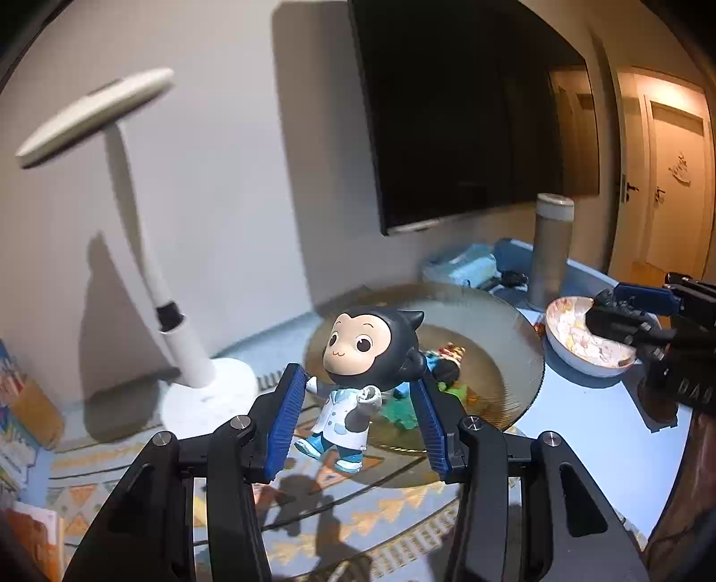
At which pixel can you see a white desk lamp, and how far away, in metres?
(178, 341), 0.298 metres

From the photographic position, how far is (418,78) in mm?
271

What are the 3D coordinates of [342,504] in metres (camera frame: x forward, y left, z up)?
(0.206, 0.012, -0.193)

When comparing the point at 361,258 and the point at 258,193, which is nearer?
the point at 258,193

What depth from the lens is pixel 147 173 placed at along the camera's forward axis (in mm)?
261

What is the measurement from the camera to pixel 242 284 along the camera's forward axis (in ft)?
1.287

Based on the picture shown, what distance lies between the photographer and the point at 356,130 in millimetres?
369

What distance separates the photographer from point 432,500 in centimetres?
19.7

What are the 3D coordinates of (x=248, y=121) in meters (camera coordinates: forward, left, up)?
(0.299, 0.146, 0.242)

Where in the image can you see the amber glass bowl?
[514,349]

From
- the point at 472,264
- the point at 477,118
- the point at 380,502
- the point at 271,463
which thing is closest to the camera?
the point at 271,463

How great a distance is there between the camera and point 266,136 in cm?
32.0

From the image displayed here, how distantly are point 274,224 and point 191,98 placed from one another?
9.17 inches

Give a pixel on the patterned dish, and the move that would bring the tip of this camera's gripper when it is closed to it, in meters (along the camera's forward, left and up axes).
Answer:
[578,344], offset (0.185, -0.344, -0.035)

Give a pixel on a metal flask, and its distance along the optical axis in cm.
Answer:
[550, 254], 36.5 cm

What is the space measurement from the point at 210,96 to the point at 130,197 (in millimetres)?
174

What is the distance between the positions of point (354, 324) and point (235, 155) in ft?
1.097

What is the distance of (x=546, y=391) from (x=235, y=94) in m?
0.567

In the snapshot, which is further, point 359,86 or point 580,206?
point 580,206

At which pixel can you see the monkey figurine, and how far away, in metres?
(364,359), 0.099 metres

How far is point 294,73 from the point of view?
0.291 meters

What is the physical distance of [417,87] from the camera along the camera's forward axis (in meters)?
0.278
